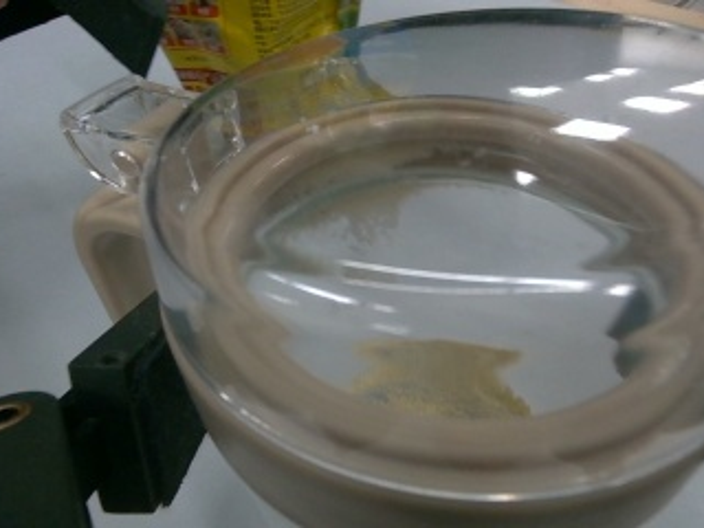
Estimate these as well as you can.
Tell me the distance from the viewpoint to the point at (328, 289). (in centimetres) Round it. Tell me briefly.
In camera coordinates, the point at (328, 289) has a depth of 17cm.

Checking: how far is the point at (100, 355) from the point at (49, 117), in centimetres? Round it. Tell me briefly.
As the crow flies, the point at (100, 355) to the point at (49, 117) is 30cm.

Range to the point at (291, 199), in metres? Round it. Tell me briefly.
From the lens, the point at (291, 199) is about 0.17m away.

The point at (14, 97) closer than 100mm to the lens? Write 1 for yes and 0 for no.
0

